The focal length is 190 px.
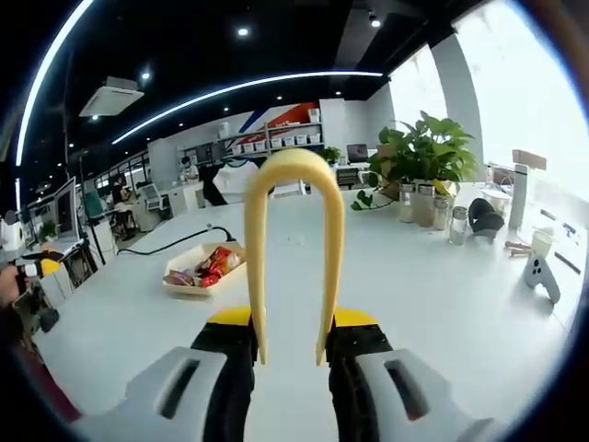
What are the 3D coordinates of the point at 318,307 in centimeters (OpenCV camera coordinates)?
(4.2, 13.6, 27.9)

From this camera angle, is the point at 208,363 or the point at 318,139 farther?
the point at 318,139

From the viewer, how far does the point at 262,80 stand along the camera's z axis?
2.88m

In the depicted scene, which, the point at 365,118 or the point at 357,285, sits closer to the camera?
the point at 357,285

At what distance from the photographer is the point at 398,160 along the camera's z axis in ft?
1.79

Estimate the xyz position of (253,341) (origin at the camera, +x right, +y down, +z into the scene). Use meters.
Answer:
(-0.016, 0.052, 0.070)

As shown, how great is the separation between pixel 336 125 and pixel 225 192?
4.12 m

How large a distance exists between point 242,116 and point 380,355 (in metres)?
5.64

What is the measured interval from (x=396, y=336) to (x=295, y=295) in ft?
0.59

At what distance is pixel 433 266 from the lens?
308mm

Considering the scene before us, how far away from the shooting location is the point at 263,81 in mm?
2900

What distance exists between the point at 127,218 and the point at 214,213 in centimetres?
383.3

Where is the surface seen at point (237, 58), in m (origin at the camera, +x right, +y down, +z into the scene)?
(-0.899, -2.688, 2.293)

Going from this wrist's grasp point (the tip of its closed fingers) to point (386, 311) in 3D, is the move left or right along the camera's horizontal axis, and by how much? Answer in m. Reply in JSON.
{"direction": "right", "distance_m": 0.129}

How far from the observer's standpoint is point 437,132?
0.43m

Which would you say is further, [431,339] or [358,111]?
[358,111]

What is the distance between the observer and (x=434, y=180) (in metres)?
0.45

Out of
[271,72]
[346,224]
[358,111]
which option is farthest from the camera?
[358,111]

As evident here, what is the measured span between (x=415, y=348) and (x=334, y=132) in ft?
16.05

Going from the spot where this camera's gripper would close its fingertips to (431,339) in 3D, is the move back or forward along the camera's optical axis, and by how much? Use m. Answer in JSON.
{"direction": "forward", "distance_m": 0.040}

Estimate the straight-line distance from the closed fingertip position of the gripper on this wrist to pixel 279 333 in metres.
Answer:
0.15

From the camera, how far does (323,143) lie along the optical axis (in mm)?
4469

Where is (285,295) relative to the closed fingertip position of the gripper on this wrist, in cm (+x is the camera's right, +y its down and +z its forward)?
(-2.2, 7.5, 19.1)

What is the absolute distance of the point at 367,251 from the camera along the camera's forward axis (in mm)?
417

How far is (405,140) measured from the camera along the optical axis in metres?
0.52

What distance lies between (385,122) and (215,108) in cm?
417.9

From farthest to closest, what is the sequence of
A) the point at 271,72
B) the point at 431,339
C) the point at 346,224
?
the point at 271,72 → the point at 346,224 → the point at 431,339
